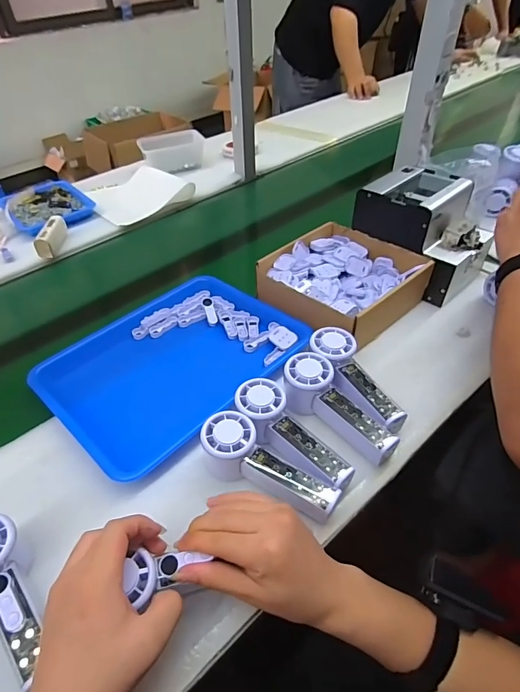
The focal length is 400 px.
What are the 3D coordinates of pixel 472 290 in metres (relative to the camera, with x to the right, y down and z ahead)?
(0.336, -0.084, 0.675)

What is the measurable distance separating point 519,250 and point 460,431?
23.4cm

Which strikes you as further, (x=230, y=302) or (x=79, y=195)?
(x=79, y=195)

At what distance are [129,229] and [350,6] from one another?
1484 millimetres

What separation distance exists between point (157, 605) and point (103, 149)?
270.5cm

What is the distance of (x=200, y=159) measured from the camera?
1.148m

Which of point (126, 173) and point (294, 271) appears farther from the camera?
point (126, 173)

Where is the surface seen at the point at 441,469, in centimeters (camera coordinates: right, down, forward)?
(25.7, 18.2, 57.5)

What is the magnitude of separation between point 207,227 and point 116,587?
3.033 ft

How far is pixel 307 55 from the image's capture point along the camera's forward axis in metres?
1.945

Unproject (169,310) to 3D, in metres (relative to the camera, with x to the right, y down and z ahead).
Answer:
(-0.150, -0.053, 0.640)

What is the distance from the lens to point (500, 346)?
409 millimetres

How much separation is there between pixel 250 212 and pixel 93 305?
1.786 ft

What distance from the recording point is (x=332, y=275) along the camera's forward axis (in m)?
0.645

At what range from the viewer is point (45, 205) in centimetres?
94.4

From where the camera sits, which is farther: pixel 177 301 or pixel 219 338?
pixel 177 301

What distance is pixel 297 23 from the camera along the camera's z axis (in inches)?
75.05

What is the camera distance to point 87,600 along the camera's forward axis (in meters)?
0.256

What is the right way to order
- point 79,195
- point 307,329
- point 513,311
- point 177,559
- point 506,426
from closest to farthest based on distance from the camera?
1. point 177,559
2. point 506,426
3. point 513,311
4. point 307,329
5. point 79,195

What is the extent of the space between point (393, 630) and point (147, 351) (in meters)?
0.460

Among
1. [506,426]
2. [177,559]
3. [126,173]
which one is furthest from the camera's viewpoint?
[126,173]

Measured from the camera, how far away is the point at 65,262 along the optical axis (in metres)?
0.837

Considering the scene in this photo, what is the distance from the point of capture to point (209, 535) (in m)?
0.308
